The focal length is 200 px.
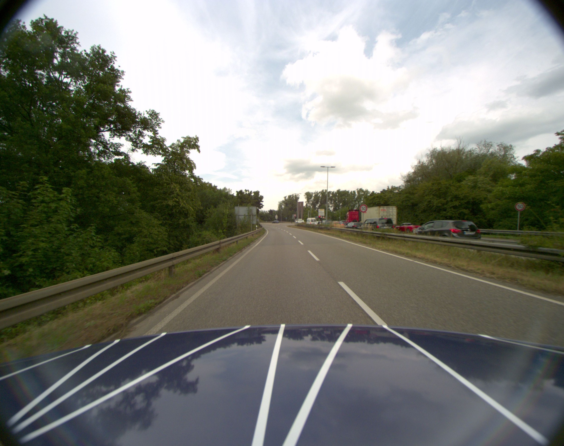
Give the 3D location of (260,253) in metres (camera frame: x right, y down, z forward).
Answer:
(-1.30, 1.59, 11.28)

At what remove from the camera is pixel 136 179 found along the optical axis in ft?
62.8

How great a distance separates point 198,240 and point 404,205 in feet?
118

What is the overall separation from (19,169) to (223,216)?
14.5 meters

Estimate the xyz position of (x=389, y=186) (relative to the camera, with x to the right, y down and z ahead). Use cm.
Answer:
(3289, -1200, 6130)

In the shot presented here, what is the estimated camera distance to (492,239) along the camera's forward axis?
1826 cm

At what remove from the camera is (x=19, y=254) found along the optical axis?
21.9ft

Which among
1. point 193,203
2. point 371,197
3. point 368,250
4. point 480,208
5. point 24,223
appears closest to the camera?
point 24,223

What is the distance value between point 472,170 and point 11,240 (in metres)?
59.0

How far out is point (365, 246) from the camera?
40.2ft

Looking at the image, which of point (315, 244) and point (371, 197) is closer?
point (315, 244)

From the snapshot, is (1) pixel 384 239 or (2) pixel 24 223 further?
(1) pixel 384 239

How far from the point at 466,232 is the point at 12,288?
64.3 feet

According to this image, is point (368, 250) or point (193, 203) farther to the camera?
point (193, 203)

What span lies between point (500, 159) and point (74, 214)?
5820cm

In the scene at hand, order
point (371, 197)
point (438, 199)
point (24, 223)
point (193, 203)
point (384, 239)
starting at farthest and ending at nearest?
point (371, 197), point (438, 199), point (193, 203), point (384, 239), point (24, 223)

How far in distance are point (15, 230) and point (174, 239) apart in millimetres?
12379

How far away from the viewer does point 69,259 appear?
298 inches

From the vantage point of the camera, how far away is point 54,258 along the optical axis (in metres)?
7.06

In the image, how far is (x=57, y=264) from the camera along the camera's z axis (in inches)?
282

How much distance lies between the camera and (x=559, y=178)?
18575 mm

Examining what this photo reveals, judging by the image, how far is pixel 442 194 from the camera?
3635 centimetres

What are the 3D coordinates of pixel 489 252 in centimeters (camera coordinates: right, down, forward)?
(663, 86, 638)
